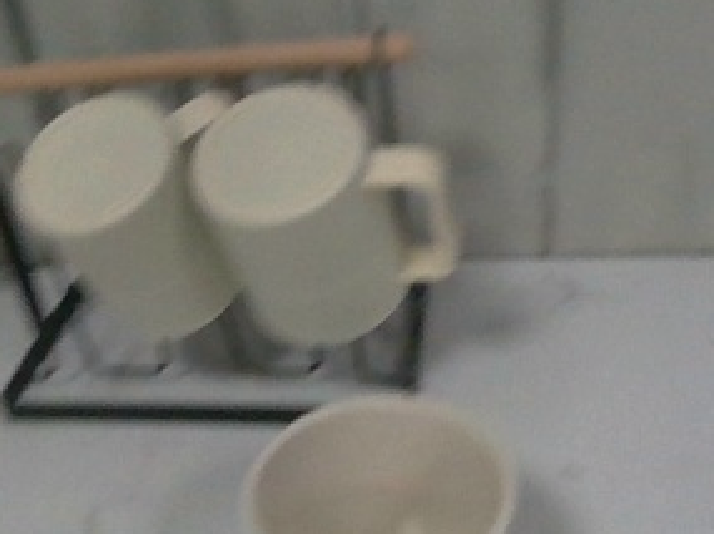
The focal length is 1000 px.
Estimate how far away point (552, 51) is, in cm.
50.2
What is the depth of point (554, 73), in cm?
50.8
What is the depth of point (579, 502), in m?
0.437
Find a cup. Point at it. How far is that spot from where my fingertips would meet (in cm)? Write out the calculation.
Where the fingertips would meet: pixel (332, 499), depth: about 10.0 cm
Cup: pixel (294, 189), depth: about 39.8 cm
Ahead = object depth - fingertip depth = 39.8 - 10.0 = 29.8 cm
Right of the fingertips: about 0.8 cm
Down from the fingertips: about -5.7 cm
Distance = sqrt(ahead^2 + right^2 + down^2) = sqrt(29.8^2 + 0.8^2 + (-5.7)^2) = 30.4 cm
